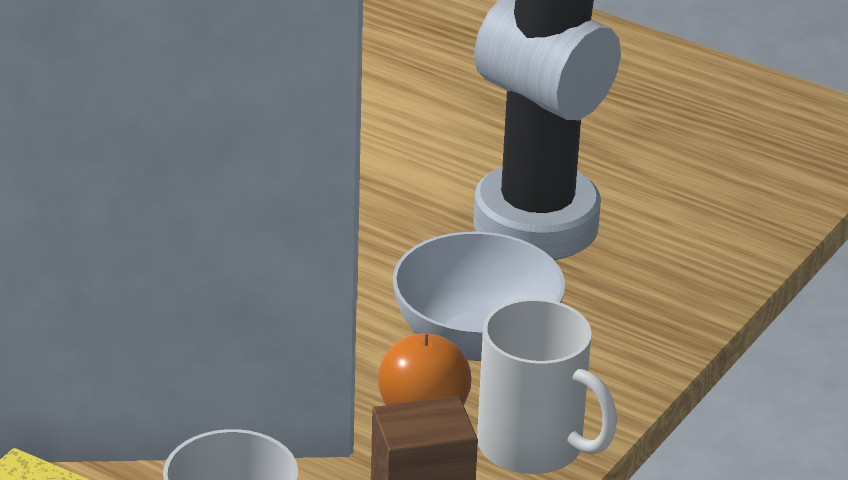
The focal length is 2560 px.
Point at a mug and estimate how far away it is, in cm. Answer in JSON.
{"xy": [538, 394], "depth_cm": 180.1}
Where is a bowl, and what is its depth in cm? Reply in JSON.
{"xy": [470, 283], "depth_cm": 200.5}
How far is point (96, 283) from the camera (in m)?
1.749
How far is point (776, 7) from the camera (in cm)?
420.3
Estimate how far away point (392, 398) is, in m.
1.857
